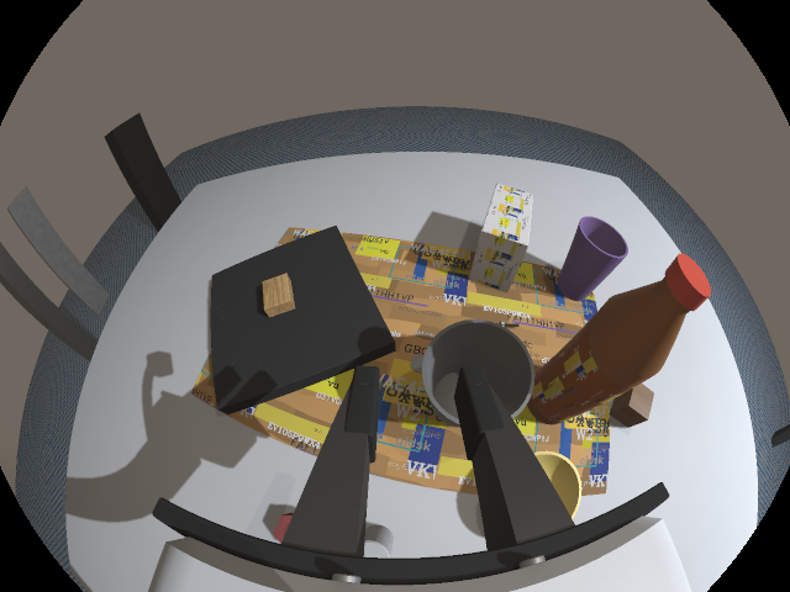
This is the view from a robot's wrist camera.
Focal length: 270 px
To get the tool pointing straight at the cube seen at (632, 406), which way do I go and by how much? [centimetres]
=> right by 23.9, then down by 11.3
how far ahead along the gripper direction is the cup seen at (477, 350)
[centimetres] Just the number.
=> 11.8
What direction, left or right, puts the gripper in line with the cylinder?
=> left
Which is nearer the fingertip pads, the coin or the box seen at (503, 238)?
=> coin
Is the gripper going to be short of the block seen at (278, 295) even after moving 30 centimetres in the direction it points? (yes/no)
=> No.
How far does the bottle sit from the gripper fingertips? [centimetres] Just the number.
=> 12.7
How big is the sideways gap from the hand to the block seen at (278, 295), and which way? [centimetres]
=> left by 14.0
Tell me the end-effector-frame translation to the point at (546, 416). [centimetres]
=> right by 13.5, then down by 12.4, then forward by 7.1
